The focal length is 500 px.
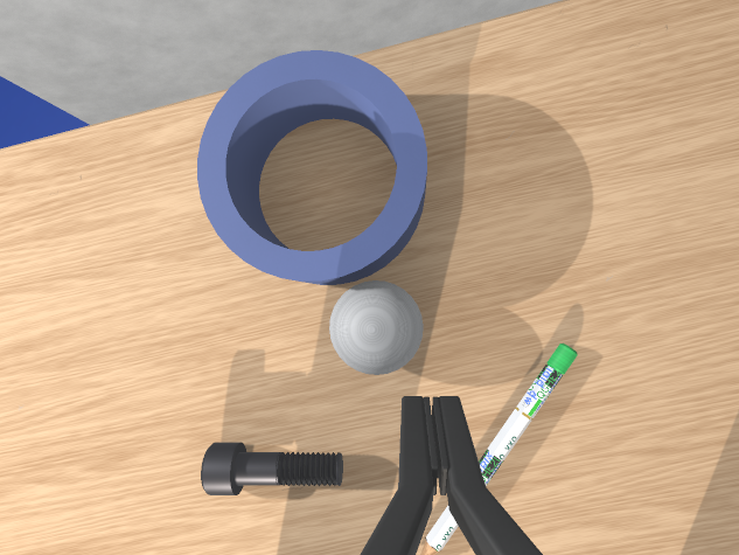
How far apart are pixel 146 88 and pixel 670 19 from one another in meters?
0.806

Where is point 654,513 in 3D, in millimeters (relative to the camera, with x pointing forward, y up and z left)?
(244, -115, -138)

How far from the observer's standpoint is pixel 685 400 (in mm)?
245

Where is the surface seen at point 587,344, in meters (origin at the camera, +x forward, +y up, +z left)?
(0.251, -0.033, -0.109)

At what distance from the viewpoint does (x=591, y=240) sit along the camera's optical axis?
0.830ft

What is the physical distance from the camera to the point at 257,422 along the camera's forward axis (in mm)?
264

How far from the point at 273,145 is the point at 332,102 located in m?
0.043

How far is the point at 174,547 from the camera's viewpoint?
0.265m

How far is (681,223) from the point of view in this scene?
0.818 ft

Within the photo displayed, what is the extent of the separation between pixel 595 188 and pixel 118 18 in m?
0.665

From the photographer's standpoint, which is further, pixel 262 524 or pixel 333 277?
pixel 262 524

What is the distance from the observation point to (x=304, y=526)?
0.850 feet

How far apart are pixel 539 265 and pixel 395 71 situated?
0.127m

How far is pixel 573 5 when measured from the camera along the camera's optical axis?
0.851ft

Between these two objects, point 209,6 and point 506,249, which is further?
point 209,6

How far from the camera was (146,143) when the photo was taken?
0.277m

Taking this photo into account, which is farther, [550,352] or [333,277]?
[550,352]
